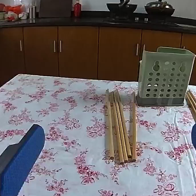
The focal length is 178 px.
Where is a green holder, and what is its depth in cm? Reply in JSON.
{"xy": [164, 76], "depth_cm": 41.3}
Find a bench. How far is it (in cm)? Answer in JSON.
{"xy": [67, 188], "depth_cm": 19.8}
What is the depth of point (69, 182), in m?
0.209
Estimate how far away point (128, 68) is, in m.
1.611
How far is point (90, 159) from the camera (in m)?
0.258
